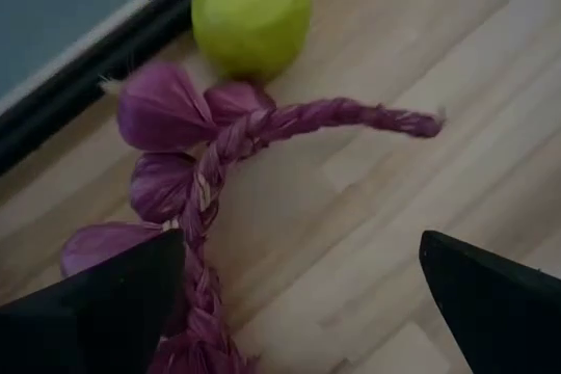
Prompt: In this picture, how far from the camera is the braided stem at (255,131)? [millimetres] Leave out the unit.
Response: 173

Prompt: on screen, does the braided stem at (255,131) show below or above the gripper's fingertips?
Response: above

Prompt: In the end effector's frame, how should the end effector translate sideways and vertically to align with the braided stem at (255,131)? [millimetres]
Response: left 22 / up 25

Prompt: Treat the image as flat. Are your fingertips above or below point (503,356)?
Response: above

